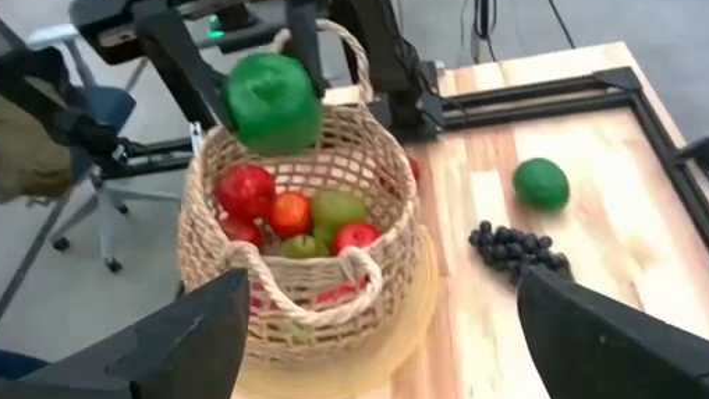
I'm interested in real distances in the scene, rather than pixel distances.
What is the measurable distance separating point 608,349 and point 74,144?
94.2 cm

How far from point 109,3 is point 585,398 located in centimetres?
29.3

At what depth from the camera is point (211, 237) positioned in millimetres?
468

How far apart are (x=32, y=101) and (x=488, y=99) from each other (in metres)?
0.780

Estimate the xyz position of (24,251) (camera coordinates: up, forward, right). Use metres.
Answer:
(-0.250, 2.101, -1.587)

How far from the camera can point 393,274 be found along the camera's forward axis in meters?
0.488

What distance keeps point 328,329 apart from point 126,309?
1.587 metres

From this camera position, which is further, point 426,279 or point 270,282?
point 426,279

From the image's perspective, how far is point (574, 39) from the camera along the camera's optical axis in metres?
2.313

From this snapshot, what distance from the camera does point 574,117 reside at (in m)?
0.765

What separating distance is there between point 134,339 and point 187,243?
0.484 meters

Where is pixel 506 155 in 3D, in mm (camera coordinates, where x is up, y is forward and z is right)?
(71, 746, 247)

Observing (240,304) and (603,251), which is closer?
(240,304)

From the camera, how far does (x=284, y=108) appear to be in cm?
27.5

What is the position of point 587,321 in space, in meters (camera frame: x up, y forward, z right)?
(-0.021, 0.080, 0.041)

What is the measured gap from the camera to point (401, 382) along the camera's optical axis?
54.6 cm

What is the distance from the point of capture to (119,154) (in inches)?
36.29

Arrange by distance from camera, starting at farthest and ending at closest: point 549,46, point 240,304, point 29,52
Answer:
point 549,46, point 29,52, point 240,304

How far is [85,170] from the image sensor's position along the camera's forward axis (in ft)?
5.387

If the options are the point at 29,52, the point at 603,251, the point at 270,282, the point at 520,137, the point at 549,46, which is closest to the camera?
the point at 270,282

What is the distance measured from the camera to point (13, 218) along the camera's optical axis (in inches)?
90.01

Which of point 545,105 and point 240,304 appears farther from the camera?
point 545,105

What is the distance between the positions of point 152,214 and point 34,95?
4.611 feet
